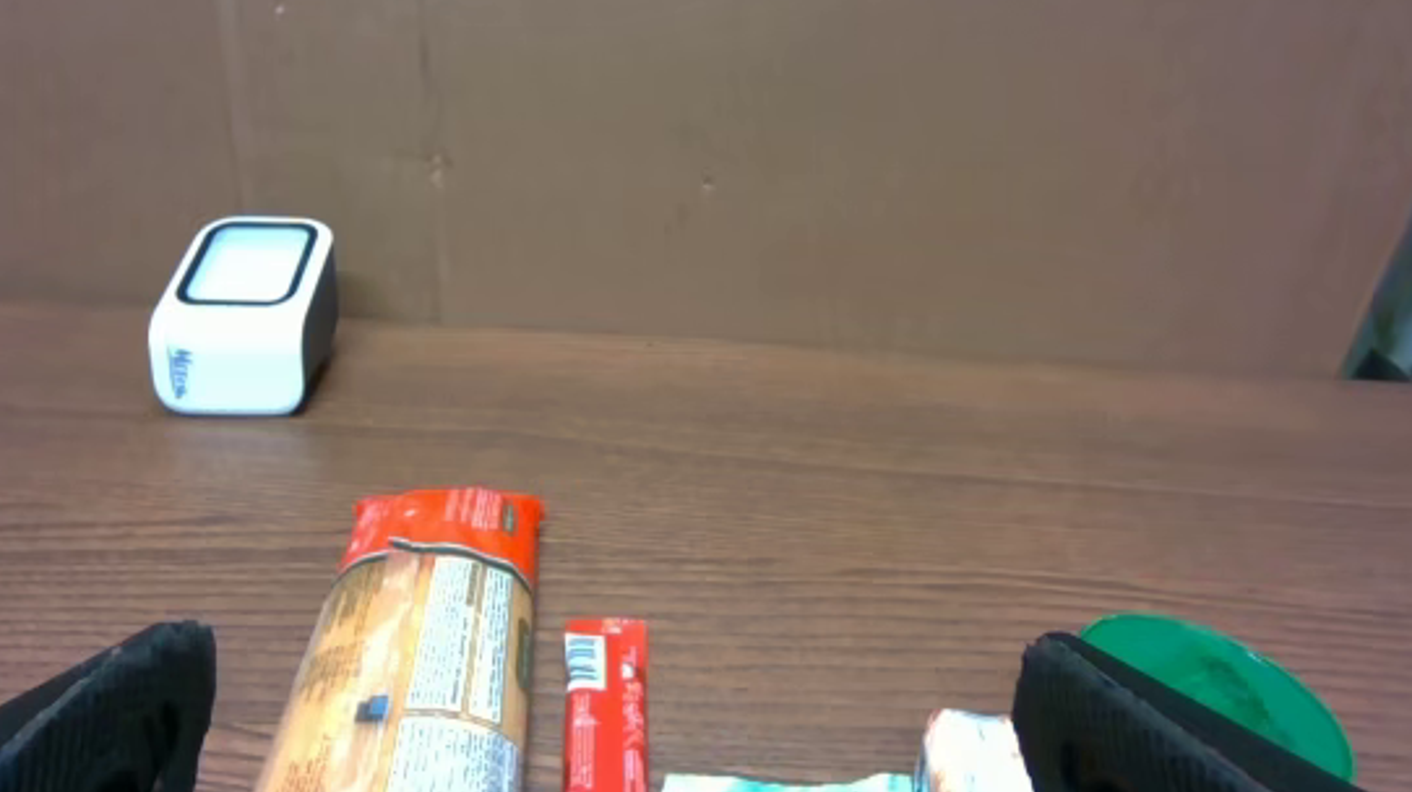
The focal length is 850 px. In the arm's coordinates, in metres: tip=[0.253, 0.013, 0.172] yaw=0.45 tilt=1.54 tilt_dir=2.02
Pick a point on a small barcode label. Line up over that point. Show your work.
Small barcode label: pixel (584, 647)
Going straight down, the gripper lands: below the picture
Offset right in the picture ~ -0.008 m
Offset up in the picture ~ 0.184 m
Picture right, in the arm's axes = (cos(yaw), sin(yaw)) = (cos(0.45), sin(0.45)) = (0.900, 0.435)
Picture up, in the arm's axes = (-sin(yaw), cos(yaw)) = (-0.435, 0.900)
Move = offset right * picture right + offset up * picture up = -0.008 * (0.900, 0.435) + 0.184 * (-0.435, 0.900) = (-0.087, 0.162) m
Target = tip + move = (0.253, 0.013) + (-0.087, 0.162) = (0.166, 0.175) m
Length of the move = sqrt((-0.087)**2 + 0.162**2) = 0.184 m
Lined up before moving (within 0.02 m)? 0.184 >= 0.02, so no
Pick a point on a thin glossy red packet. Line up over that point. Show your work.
Thin glossy red packet: pixel (608, 730)
Going straight down, the gripper lands: below the picture
Offset right in the picture ~ 0.002 m
Offset up in the picture ~ 0.140 m
Picture right, in the arm's axes = (cos(yaw), sin(yaw)) = (cos(0.45), sin(0.45)) = (0.900, 0.435)
Picture up, in the arm's axes = (-sin(yaw), cos(yaw)) = (-0.435, 0.900)
Move = offset right * picture right + offset up * picture up = 0.002 * (0.900, 0.435) + 0.140 * (-0.435, 0.900) = (-0.059, 0.127) m
Target = tip + move = (0.253, 0.013) + (-0.059, 0.127) = (0.194, 0.140) m
Length of the move = sqrt((-0.059)**2 + 0.127**2) = 0.140 m
Lined up before moving (within 0.02 m)? 0.140 >= 0.02, so no
